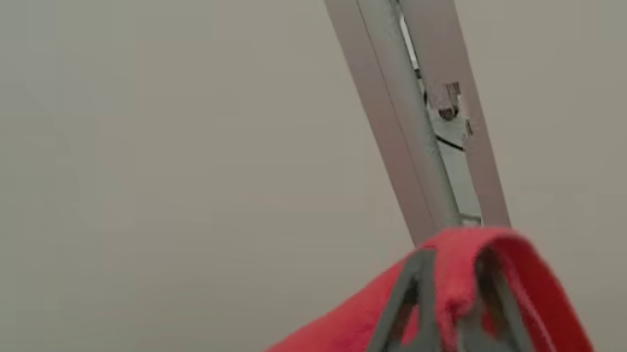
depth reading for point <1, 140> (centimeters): 43.5
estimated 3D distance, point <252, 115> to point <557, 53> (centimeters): 18.3
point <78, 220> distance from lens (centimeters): 45.1
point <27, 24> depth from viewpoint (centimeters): 38.7
